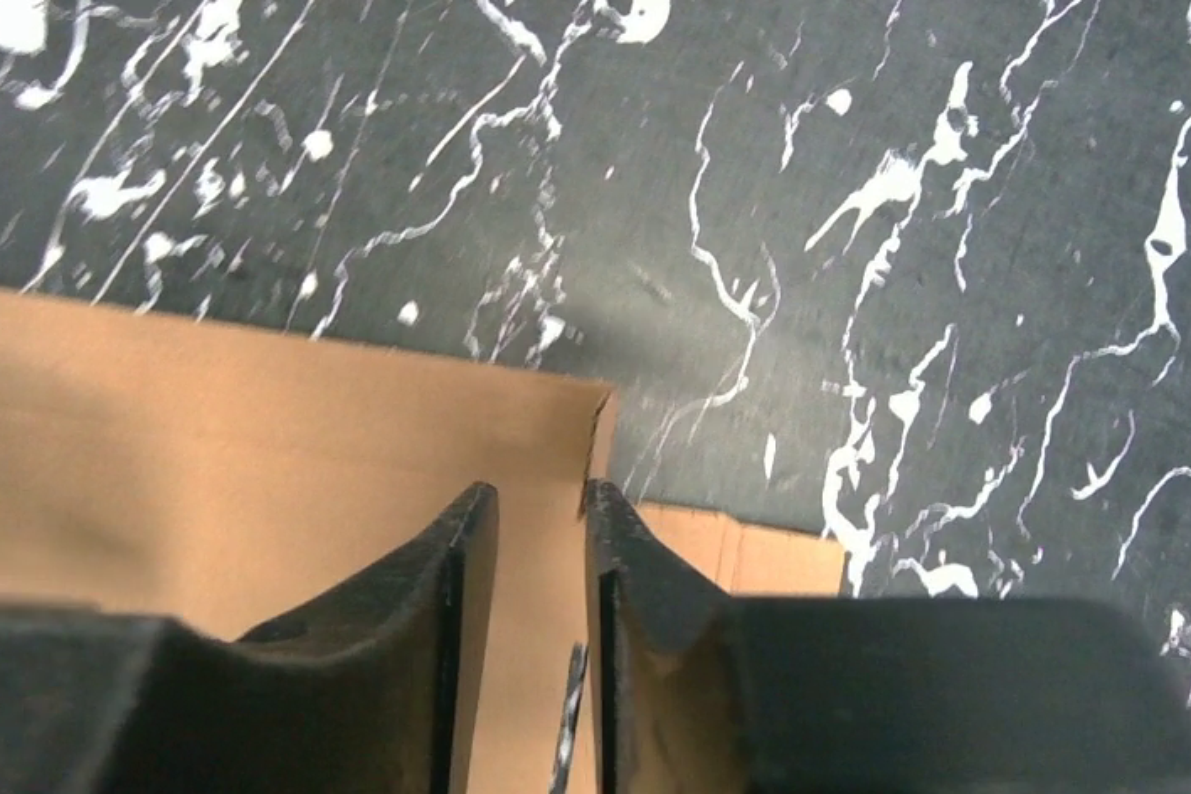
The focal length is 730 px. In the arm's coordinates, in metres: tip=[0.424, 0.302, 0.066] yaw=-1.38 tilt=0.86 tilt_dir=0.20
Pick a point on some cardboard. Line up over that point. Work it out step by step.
Cardboard: at (150, 463)
Where the gripper would land: (544, 475)
Gap right in the image ≈ -0.102 m
Gap up in the image ≈ 0.004 m
Image right, in the arm's axes = (cos(yaw), sin(yaw)) = (cos(-1.38), sin(-1.38)) = (0.190, -0.982)
Image up, in the arm's axes = (-sin(yaw), cos(yaw)) = (0.982, 0.190)
Move = gap right * image right + gap up * image up = -0.102 * (0.190, -0.982) + 0.004 * (0.982, 0.190) = (-0.015, 0.101) m
New position = tip + move = (0.424, 0.302) + (-0.015, 0.101) = (0.409, 0.403) m
Length of the move = sqrt((-0.015)^2 + 0.101^2) = 0.102 m
Lined up already (within 0.02 m)? 0.102 >= 0.02, so no
